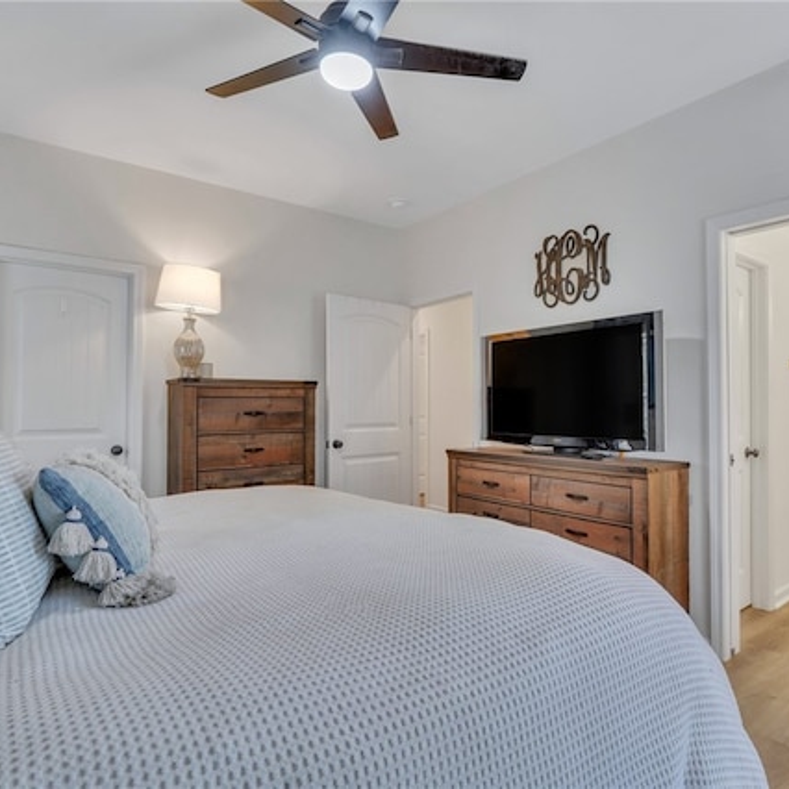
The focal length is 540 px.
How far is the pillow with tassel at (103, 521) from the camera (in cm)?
99.9
